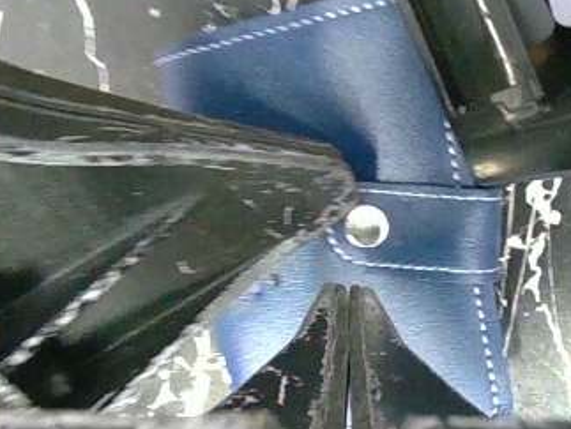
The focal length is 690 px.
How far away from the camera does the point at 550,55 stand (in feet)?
0.399

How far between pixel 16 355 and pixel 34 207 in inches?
1.04

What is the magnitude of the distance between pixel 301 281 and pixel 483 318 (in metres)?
0.045

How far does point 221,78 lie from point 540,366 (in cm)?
10.6

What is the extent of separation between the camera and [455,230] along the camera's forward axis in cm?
15.1

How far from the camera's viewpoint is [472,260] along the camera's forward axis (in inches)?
5.96

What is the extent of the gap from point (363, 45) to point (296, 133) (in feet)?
0.084

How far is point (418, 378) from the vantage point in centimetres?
9.3

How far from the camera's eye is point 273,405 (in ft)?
0.283

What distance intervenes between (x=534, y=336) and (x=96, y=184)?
0.361 ft

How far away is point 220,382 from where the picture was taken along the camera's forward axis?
0.216 m

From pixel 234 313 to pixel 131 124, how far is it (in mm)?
67

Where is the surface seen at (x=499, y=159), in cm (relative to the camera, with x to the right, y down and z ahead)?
(3.7, -0.9, 11.7)

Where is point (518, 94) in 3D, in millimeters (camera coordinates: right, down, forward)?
(38, -20, 111)

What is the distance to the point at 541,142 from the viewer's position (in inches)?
4.03

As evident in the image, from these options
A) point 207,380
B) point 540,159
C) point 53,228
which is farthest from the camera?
point 207,380

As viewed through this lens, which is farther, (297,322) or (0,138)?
(297,322)

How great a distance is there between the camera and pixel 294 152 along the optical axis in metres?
0.143

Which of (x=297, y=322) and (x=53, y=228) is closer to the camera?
(x=53, y=228)

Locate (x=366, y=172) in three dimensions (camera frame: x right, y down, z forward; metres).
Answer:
(0.019, -0.010, 0.156)

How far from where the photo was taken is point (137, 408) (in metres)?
0.234

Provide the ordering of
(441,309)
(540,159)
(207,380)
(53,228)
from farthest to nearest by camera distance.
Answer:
(207,380)
(441,309)
(53,228)
(540,159)

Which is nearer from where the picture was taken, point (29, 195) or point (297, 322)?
point (29, 195)
